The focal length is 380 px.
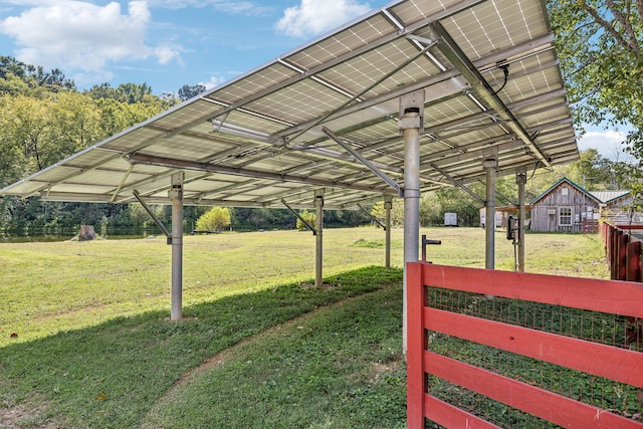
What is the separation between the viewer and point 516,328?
2.21 meters

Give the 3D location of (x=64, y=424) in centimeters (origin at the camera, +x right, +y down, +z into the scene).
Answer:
(-256, 209, 375)

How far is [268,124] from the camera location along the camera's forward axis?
16.2ft

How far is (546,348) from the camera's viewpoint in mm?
2080

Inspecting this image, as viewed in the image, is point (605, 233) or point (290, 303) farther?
point (605, 233)

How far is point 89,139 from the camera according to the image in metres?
40.9

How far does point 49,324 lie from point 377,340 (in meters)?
6.49

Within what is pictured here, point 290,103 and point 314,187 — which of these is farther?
point 314,187

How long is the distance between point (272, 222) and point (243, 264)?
3635cm

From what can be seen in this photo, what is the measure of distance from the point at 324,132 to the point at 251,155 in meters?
1.71

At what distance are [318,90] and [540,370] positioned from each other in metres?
3.77

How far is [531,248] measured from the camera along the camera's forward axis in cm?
1958

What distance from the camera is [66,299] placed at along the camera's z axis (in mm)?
9602

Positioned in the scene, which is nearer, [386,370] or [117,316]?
[386,370]

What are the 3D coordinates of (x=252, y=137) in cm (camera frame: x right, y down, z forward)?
(-92, -104, 504)

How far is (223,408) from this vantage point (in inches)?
149

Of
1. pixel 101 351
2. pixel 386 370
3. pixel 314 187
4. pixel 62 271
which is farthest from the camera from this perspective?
pixel 62 271

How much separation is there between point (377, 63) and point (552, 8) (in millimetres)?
7634

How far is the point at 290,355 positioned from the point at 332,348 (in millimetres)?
578

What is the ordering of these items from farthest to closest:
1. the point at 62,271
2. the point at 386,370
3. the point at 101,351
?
the point at 62,271 > the point at 101,351 > the point at 386,370

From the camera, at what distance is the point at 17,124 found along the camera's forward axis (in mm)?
36125

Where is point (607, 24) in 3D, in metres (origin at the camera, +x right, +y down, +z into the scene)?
(5.39, -3.58, 7.11)

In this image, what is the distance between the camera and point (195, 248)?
72.4ft
